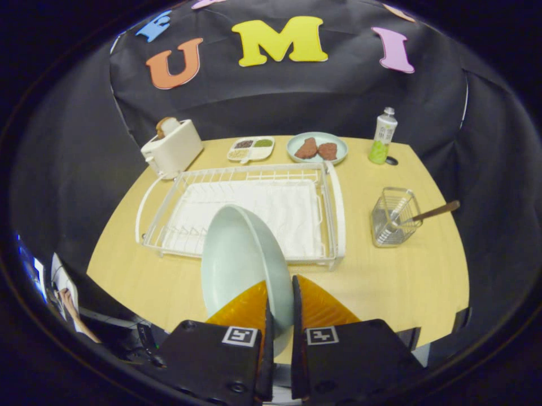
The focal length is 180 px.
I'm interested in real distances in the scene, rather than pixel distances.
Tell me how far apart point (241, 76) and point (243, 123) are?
252 mm

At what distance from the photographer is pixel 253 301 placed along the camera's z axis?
0.340 ft

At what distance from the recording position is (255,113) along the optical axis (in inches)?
26.19

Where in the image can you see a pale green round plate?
[240,259]

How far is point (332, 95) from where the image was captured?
0.55 m

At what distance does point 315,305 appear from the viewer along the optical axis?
92 mm

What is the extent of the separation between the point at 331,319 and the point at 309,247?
27.0cm

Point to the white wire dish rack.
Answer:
(336, 208)

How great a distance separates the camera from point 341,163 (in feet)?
1.75

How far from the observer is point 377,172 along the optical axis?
0.48 metres

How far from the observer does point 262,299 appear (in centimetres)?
10.7

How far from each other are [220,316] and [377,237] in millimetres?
336

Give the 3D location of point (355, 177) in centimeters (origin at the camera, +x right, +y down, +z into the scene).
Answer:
(24.2, -8.7, 48.2)

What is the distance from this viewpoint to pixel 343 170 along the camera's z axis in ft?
1.67

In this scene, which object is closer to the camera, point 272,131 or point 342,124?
point 342,124

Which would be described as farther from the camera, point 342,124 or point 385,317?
point 342,124

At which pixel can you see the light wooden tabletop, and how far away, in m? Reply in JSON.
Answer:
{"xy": [404, 282], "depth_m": 0.256}

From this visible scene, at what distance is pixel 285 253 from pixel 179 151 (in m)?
0.49

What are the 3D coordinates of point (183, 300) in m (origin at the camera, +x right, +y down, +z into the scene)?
(-0.182, 0.222, 0.284)

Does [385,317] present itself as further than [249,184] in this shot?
No
